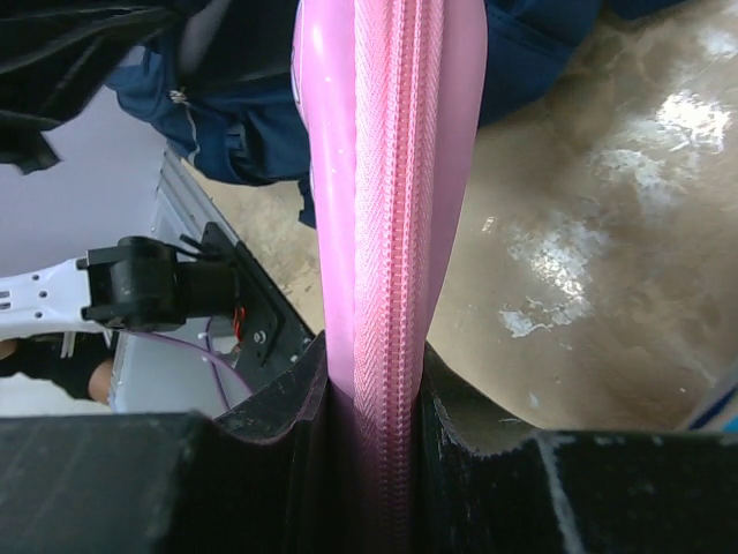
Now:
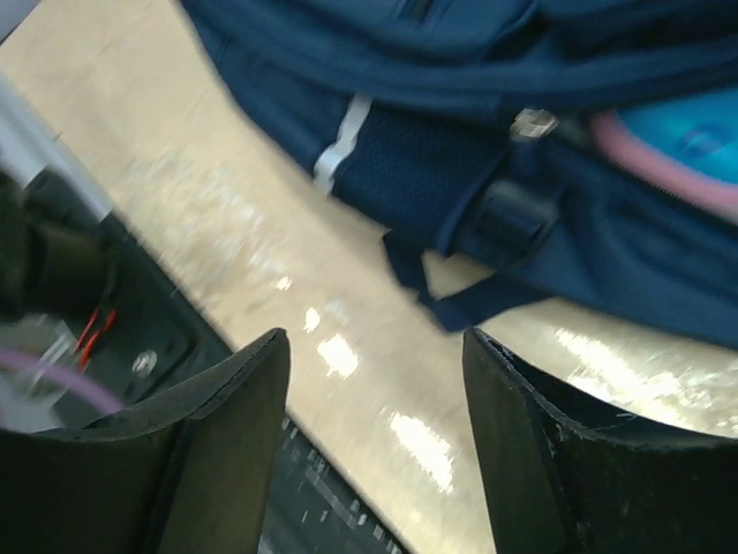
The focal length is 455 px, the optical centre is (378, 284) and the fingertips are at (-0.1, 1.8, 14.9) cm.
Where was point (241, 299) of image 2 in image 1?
[301, 285]
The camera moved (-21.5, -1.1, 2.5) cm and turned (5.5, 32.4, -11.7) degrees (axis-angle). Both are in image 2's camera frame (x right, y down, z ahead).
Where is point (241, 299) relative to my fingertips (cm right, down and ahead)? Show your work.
Same point in image 1: (301, 285)
Lens distortion: small
Corrected for the turn = (301, 285) rotated by (-5.5, -32.4, 11.7) degrees = (-34, 284)
Shift in x = -34 − 241 = -275 px
Pixels from centre = -34 − 378 = -412 px
Depth = (focal length × move right − pixels from centre × move ahead) / shift = (455 × (-21.5) − (-412) × 2.5) / (-275) = (-9782.5 − (-1030)) / (-275) = -8752.5 / (-275) = 31.8 cm
Right of the camera = (x − centre x) × depth / focal length = (241 − 378) × 31.8 / 455 = -9.6 cm
Down from the camera = (y − centre y) × depth / focal length = (299 − 284) × 31.8 / 455 = 1.0 cm
From the fingertips = (right, down, depth) − fingertips = (-9.6, 1.0, 31.8) − (-0.1, 1.8, 14.9) = (-9.5, -0.8, 16.9) cm
If I closed now, would that point be between the fingertips? no
